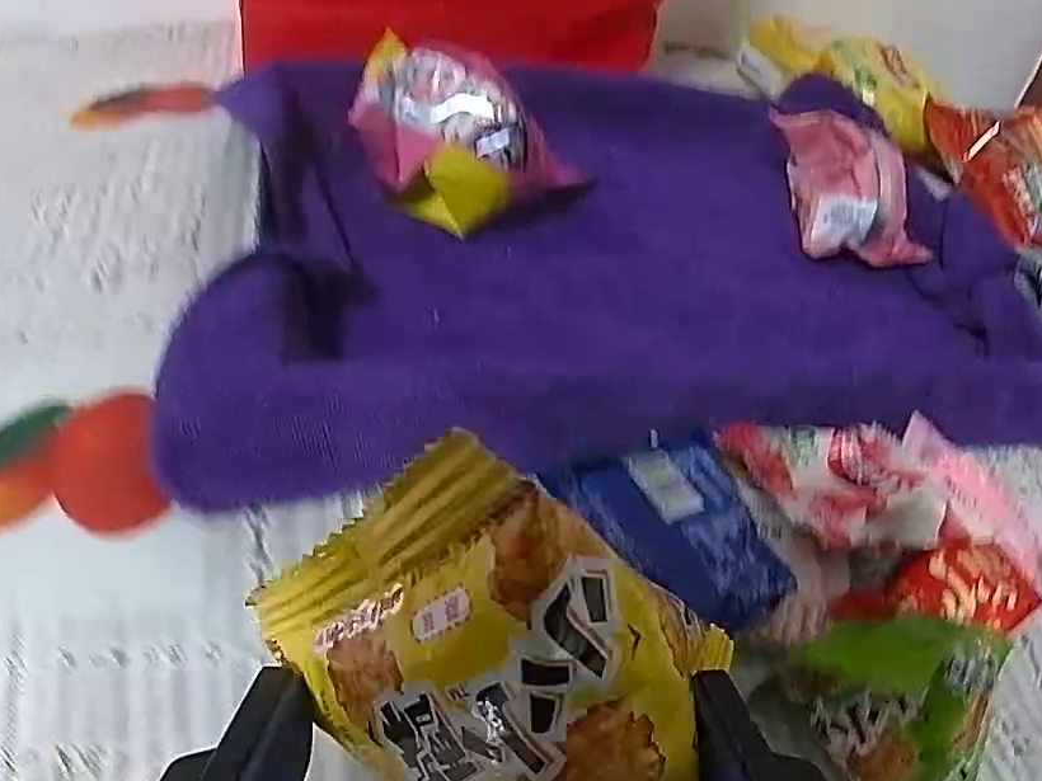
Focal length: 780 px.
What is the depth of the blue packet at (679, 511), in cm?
20.3
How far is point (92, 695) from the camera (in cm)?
17.1
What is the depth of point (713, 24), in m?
0.483
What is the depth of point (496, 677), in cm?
9.9
